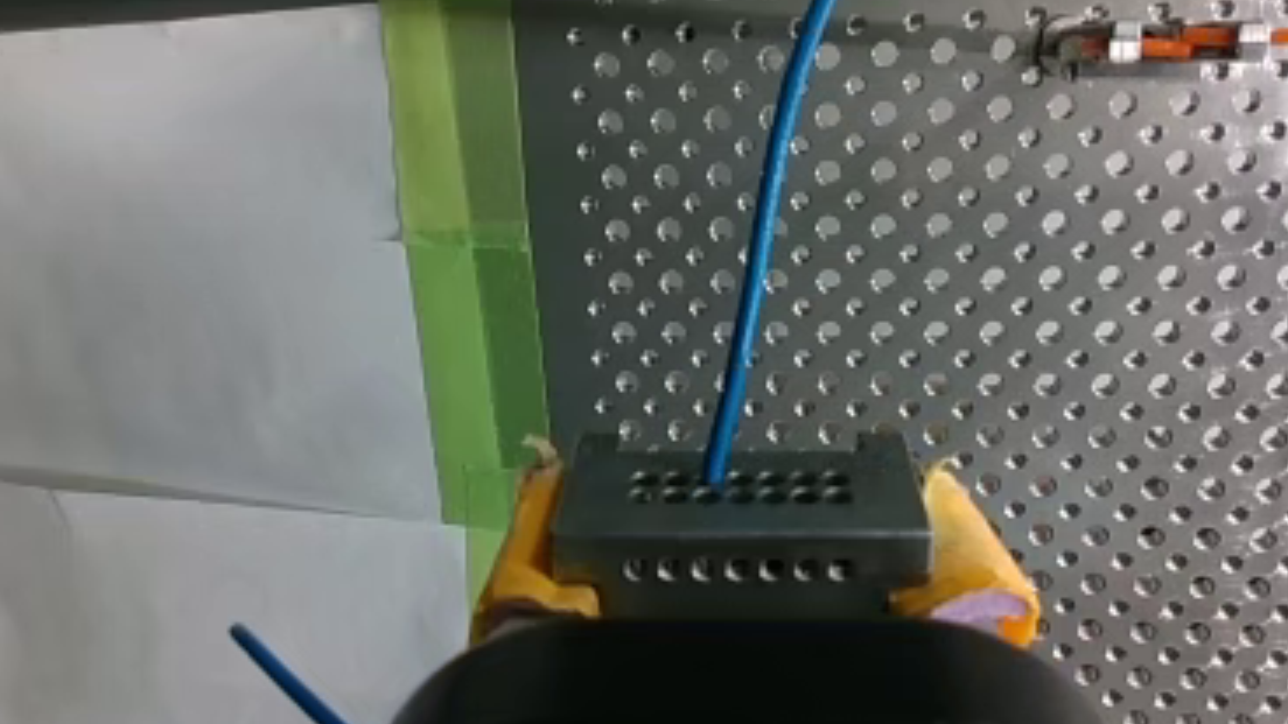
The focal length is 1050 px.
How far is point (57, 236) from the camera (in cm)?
43.8
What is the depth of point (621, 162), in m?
0.391
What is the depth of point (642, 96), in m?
0.384
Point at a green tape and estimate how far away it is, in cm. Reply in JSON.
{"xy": [446, 15], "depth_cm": 38.6}
